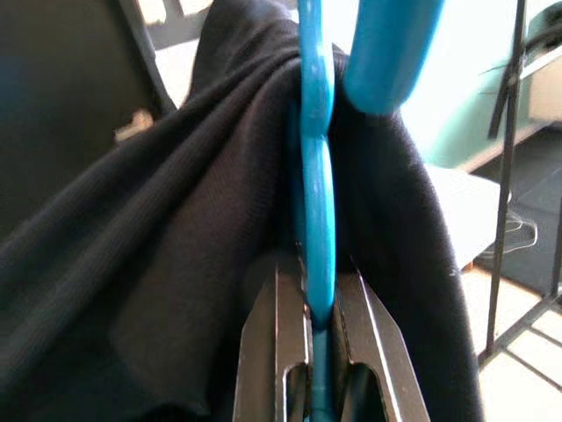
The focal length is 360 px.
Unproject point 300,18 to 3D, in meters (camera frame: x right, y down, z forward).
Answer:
(0.004, -0.038, 0.074)

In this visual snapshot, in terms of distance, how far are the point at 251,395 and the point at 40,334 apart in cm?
6.8

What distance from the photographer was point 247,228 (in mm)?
87

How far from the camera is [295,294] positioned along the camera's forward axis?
0.075 metres

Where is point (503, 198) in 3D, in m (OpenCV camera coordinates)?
(0.454, -0.014, 0.723)

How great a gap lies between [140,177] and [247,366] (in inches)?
2.45

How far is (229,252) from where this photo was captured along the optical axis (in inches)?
3.45

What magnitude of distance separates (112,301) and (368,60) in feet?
0.294

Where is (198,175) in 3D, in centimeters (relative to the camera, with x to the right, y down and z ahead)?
(-2.2, -0.8, 9.4)

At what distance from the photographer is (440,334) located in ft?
0.299

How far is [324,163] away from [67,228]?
0.247ft

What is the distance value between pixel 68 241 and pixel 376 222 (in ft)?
0.280

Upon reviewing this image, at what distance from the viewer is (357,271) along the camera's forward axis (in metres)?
0.082

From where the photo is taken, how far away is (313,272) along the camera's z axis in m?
0.075

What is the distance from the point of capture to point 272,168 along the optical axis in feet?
0.283

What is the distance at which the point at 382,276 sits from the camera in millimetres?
96

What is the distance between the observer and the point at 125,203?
9.9 centimetres
